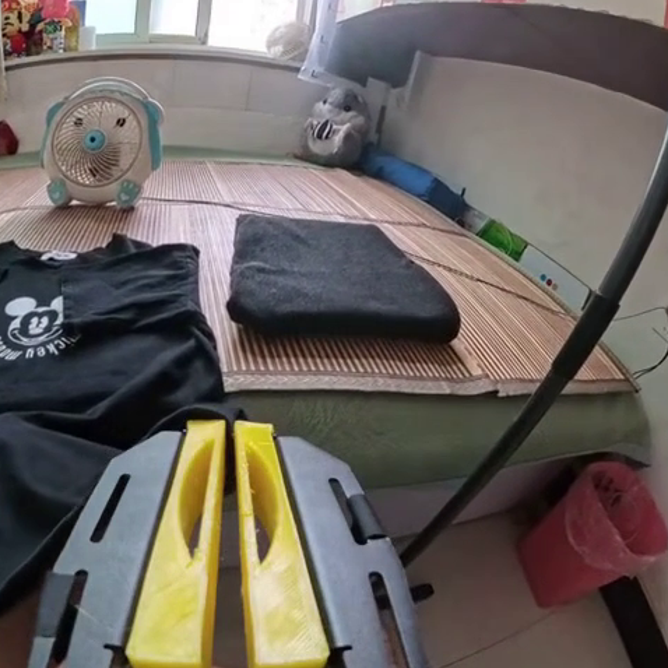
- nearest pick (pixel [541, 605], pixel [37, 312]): pixel [37, 312]
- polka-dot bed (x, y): no polka-dot bed visible
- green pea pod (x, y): no green pea pod in this image
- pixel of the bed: [407, 414]
